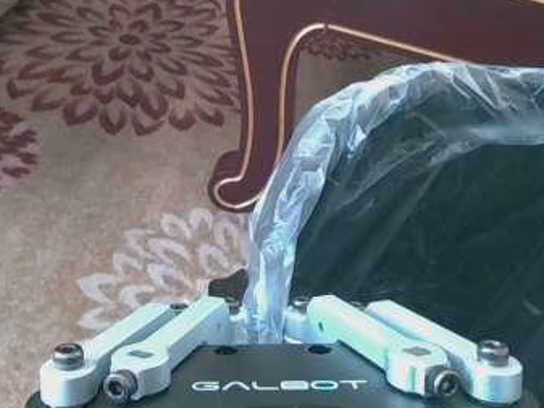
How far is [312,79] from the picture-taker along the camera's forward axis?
122.7cm

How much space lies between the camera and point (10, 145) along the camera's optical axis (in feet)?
2.934

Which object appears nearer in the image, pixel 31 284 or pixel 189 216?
pixel 31 284

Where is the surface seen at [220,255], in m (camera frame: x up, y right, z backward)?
(-0.067, -0.069, -0.841)

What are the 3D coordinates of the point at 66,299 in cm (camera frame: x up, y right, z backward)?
(-11.0, -23.9, -73.6)

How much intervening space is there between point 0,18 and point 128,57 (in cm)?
25.3

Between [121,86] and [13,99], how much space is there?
18.3 cm

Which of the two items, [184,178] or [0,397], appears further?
[184,178]

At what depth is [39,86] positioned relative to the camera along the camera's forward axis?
1.010 metres

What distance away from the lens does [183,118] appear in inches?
40.83

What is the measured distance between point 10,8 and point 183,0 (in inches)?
15.63

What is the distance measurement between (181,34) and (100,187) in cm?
48.2

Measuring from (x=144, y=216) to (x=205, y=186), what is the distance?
4.49 inches

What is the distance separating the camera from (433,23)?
0.685 meters

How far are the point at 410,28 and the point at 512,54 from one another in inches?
4.45

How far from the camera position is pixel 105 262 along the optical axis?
2.589 feet

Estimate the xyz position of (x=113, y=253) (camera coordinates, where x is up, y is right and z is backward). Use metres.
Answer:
(-0.063, -0.200, -0.800)

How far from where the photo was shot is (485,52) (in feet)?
2.296

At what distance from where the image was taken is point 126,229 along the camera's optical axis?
835 millimetres

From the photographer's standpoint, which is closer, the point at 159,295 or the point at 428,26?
the point at 428,26

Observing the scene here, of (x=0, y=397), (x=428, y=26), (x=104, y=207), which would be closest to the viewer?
(x=0, y=397)

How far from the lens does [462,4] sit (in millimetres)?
667

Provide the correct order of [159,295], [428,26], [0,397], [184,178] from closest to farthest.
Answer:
[0,397] → [428,26] → [159,295] → [184,178]
